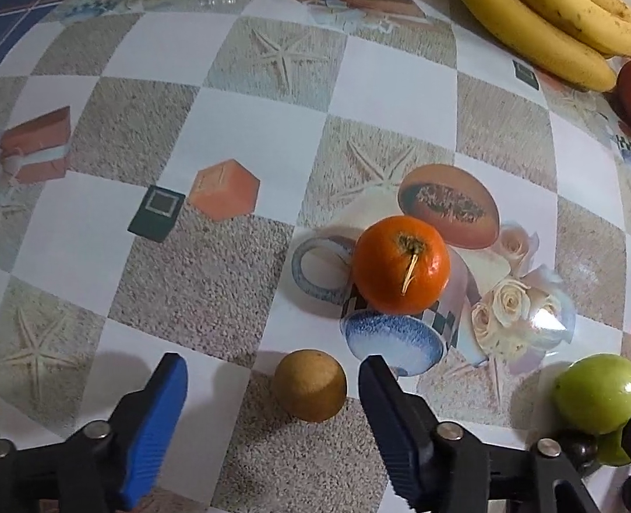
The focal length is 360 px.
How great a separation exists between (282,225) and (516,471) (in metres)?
0.125

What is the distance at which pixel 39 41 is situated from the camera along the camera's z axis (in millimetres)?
170

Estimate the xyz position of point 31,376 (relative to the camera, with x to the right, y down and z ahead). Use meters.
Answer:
(-0.131, 0.056, 0.121)

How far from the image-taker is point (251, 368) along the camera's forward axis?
0.134 m

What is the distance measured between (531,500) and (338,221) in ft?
0.414

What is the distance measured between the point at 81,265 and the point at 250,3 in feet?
0.621

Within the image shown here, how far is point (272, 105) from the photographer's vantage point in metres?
0.166

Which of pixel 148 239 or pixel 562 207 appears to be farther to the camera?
pixel 562 207

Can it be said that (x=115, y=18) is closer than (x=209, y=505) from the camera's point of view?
No

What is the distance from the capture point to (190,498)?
4.55 inches

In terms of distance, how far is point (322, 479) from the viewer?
12.3 cm

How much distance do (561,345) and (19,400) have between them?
26.9 centimetres

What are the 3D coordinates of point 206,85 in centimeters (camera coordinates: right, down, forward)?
(-5.5, -9.0, 16.6)

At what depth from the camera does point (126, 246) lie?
0.143 meters

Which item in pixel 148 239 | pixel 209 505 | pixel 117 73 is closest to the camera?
pixel 209 505

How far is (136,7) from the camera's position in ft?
0.603

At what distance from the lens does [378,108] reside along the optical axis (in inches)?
6.70

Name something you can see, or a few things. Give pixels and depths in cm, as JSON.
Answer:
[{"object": "tangerine", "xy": [401, 263], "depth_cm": 11.8}, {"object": "small brown fruit", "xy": [310, 394], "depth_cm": 11.2}]
